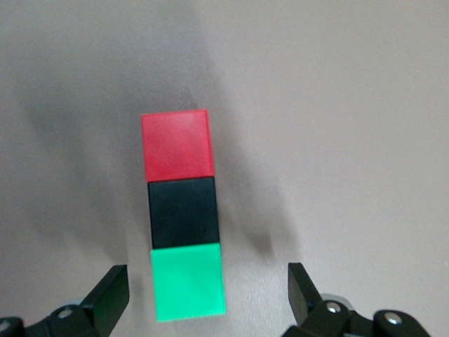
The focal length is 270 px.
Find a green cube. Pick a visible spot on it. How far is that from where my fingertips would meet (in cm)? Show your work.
Where the fingertips would meet: at (208, 268), depth ≈ 16.4 cm
Green cube: at (187, 280), depth ≈ 12.5 cm
Forward = object depth - fingertip depth = 12.5 - 16.4 = -3.9 cm
Right of the fingertips ≈ -0.7 cm
Down from the fingertips ≈ -0.9 cm
Total distance = √(forward² + right² + down²) = √((-3.9)² + (-0.7)² + (-0.9)²) = 4.1 cm
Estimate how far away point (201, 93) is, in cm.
17.4
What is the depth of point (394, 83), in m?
0.183
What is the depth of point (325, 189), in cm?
17.5
